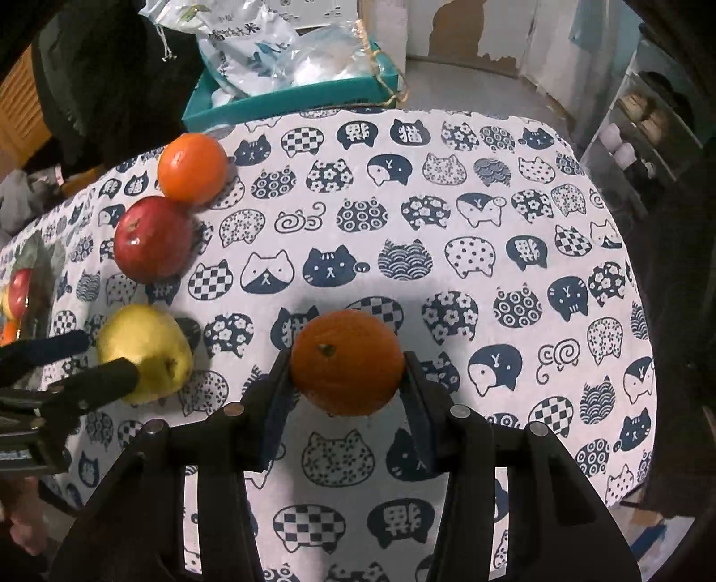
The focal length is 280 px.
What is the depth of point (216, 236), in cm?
21.7
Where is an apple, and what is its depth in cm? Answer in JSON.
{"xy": [152, 235], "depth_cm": 16.1}
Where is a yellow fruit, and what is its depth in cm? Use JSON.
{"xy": [142, 334], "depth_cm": 12.8}
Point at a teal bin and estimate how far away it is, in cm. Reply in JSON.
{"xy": [361, 89], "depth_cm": 33.9}
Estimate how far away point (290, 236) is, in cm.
21.4
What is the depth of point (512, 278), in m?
0.18
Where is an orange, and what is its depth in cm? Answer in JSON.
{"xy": [347, 358], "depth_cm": 9.2}
